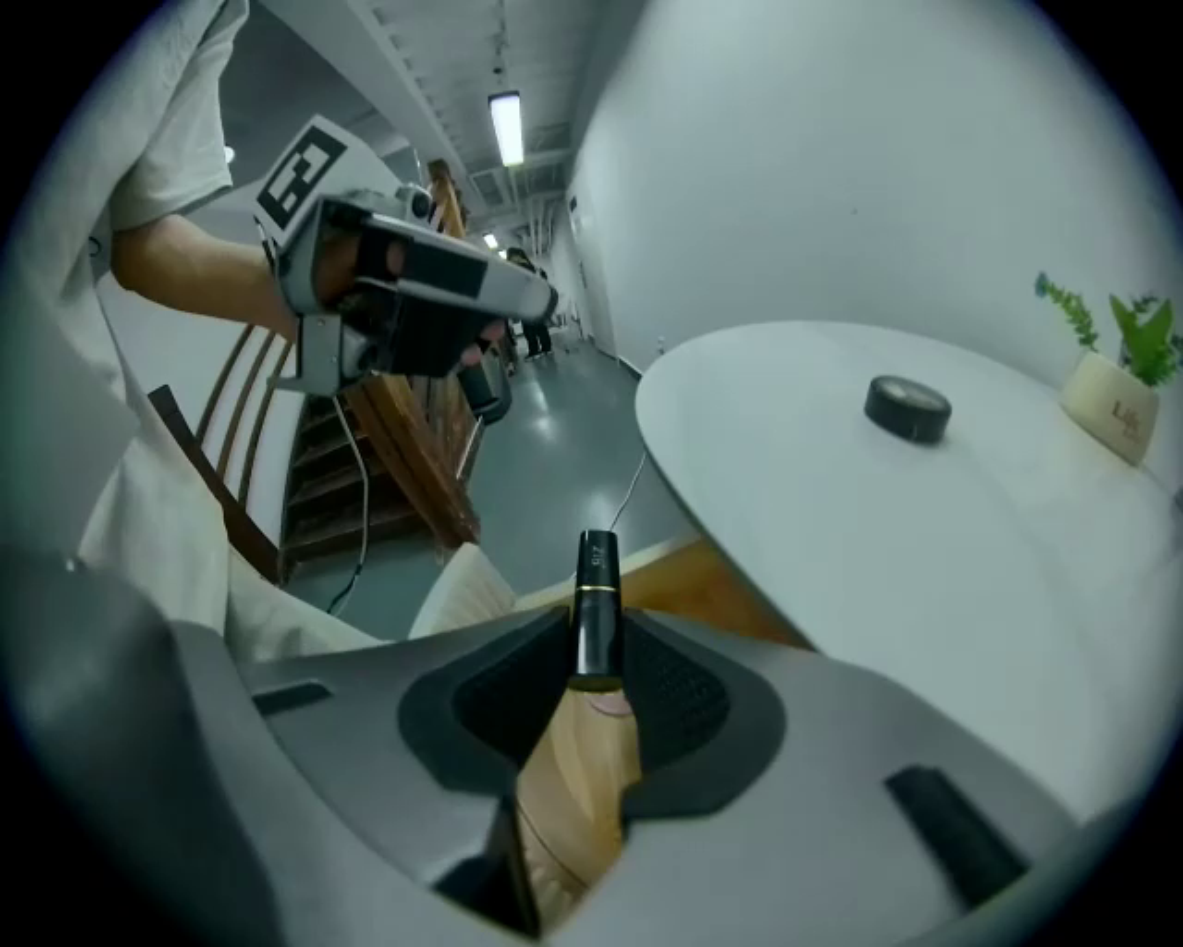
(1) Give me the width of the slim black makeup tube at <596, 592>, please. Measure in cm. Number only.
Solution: 2.0
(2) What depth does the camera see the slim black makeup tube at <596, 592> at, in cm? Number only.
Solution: 11.0
